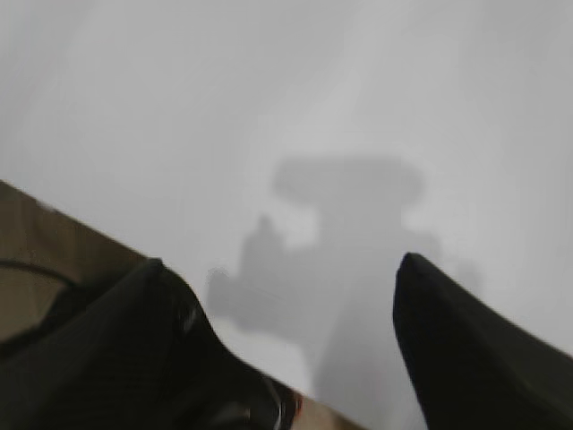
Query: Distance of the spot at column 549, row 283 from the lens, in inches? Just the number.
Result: 8.2
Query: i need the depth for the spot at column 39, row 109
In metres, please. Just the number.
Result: 0.238
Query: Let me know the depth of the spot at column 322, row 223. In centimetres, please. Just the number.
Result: 22.1
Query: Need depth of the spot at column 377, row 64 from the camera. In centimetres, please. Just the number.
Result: 22.4
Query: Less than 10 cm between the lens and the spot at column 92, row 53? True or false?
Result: false
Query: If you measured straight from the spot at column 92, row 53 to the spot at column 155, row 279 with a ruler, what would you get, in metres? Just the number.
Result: 0.178
